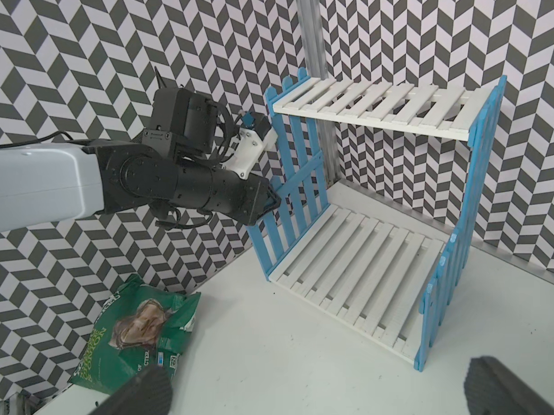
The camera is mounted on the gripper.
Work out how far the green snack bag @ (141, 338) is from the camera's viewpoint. 461mm
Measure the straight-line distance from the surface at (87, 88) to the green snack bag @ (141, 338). 352mm
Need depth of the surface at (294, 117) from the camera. 499mm
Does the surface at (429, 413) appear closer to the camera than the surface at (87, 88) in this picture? yes
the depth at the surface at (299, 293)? 530mm
